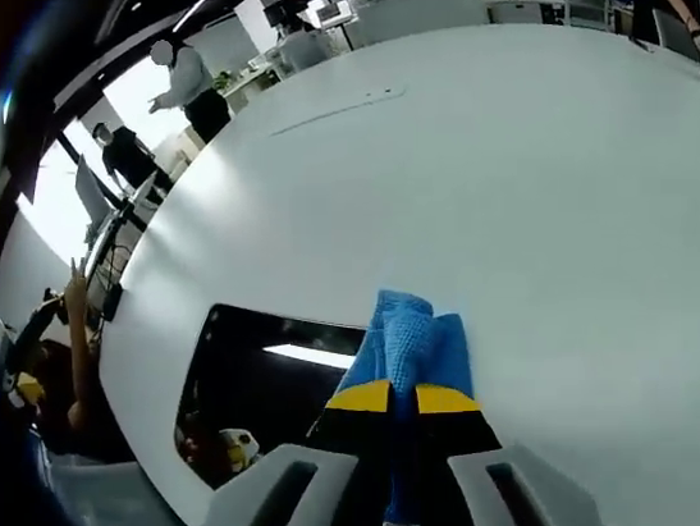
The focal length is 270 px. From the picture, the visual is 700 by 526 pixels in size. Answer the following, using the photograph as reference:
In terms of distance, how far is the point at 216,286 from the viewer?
10.10 inches

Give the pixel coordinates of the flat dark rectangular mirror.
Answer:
(264, 379)

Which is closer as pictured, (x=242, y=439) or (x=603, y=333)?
(x=603, y=333)

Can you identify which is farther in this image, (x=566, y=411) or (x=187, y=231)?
(x=187, y=231)

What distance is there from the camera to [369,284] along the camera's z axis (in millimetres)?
175

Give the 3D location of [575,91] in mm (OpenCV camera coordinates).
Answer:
(272, -220, 195)

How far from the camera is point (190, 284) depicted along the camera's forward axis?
0.949ft

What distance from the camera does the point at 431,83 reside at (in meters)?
0.315

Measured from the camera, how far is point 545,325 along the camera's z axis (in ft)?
0.364

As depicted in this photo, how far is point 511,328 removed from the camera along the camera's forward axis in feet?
0.393

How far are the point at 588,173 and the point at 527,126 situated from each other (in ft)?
0.274

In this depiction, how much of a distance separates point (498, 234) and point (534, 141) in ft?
0.381

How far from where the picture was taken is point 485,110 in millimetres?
231

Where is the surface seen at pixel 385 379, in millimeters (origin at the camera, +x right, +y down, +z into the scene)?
(13, 47, 101)

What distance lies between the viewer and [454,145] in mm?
216

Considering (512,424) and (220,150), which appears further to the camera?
(220,150)

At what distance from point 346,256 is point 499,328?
117 millimetres

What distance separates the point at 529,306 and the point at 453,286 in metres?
0.046
